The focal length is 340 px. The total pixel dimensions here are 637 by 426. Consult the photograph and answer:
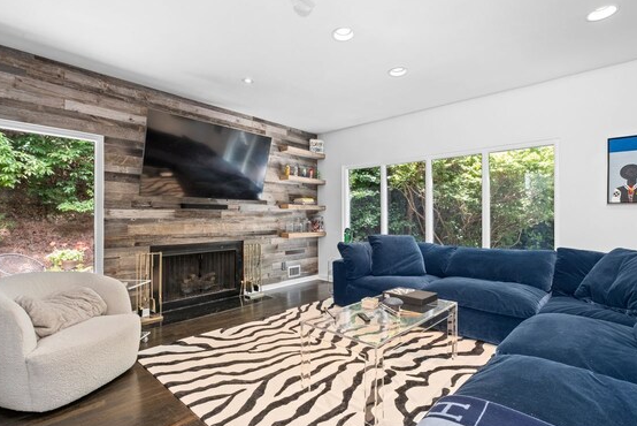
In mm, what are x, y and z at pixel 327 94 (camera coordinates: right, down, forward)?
(101, -1396, 4046)

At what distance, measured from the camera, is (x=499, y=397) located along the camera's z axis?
116cm

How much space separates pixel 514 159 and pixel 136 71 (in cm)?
423

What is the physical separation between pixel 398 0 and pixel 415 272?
261cm

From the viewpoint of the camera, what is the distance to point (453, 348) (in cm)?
259

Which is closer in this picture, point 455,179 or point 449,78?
point 449,78

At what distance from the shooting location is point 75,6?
2.38 metres

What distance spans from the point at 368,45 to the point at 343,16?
1.56 feet

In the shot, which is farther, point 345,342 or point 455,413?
point 345,342

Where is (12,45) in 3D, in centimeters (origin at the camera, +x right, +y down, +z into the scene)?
(-264, -144, 294)

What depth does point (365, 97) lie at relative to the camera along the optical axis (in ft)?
13.6

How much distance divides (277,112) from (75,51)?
2.32 metres

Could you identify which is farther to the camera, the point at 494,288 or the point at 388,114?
the point at 388,114

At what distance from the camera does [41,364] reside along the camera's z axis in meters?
1.82

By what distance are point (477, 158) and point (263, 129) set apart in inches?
118

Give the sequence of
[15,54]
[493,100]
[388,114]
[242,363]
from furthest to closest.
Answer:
[388,114] > [493,100] > [15,54] > [242,363]

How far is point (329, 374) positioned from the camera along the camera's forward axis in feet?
7.63

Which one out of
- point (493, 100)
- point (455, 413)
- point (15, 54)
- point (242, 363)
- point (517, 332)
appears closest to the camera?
point (455, 413)

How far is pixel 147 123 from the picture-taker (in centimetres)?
351

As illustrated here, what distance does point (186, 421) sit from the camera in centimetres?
180

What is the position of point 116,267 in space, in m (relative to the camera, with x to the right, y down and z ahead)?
(-2.14, 0.58, 3.54)

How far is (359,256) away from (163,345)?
2.13 meters

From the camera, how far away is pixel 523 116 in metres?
3.82
